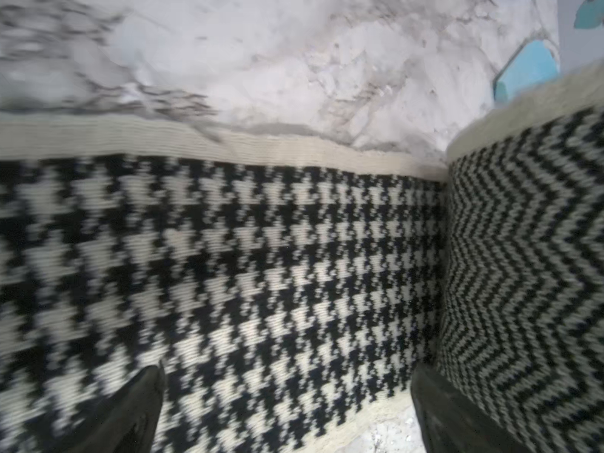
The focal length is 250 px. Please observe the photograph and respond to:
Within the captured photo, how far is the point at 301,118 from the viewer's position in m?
0.174

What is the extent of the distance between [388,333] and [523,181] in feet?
0.436

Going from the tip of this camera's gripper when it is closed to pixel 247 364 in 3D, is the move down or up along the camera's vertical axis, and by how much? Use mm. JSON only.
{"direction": "down", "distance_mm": 24}

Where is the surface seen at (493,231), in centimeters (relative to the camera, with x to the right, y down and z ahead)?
(12.2, 0.3, 17.3)

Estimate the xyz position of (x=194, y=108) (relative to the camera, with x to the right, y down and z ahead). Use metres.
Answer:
(-0.060, -0.061, 0.136)

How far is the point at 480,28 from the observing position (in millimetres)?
302

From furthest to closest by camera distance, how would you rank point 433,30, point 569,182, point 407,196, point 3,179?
point 433,30, point 407,196, point 569,182, point 3,179

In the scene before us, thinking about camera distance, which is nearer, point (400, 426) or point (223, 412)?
point (223, 412)

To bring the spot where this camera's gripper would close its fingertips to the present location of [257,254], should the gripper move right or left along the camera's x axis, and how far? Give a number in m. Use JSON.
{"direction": "left", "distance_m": 0.020}

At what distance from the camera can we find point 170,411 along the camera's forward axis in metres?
0.124

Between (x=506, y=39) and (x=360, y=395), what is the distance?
418mm

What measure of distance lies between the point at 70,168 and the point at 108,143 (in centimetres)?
1.8

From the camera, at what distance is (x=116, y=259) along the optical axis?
0.114m

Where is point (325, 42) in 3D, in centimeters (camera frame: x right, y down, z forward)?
(1.6, -12.2, 18.5)

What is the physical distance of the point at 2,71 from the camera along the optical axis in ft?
0.310

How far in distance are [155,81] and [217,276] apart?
10.1 centimetres

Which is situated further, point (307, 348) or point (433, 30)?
point (433, 30)

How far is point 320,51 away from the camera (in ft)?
0.598

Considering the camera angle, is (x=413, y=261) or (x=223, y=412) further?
(x=413, y=261)

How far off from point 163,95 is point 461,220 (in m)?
0.213

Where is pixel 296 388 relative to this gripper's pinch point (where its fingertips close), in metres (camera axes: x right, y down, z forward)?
(0.003, 0.047, 0.070)

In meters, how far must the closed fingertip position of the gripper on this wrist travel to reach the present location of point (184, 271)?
0.072

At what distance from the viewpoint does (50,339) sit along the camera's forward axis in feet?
0.331

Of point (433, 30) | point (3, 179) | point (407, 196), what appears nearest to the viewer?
point (3, 179)

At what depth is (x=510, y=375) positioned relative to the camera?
0.161 meters

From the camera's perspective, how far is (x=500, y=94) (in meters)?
0.324

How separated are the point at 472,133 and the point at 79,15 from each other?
238 millimetres
